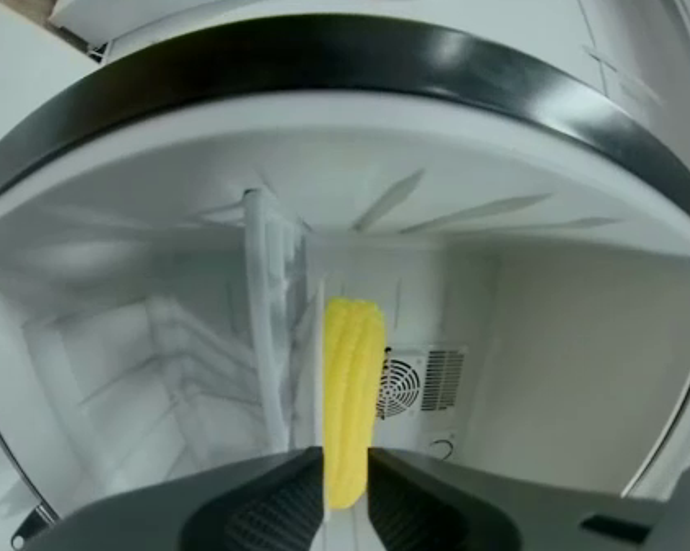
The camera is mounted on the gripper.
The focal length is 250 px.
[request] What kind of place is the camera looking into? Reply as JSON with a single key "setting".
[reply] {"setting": "inside of a mostly empty white refrigerator"}
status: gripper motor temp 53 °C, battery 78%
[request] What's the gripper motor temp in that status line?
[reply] 53 °C
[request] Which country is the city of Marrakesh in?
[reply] Morocco
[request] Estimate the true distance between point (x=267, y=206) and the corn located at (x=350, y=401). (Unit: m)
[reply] 0.113
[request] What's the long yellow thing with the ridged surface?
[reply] It looks like an ear of corn, possibly a toy one.
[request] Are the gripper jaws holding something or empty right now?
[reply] They are holding something between them.
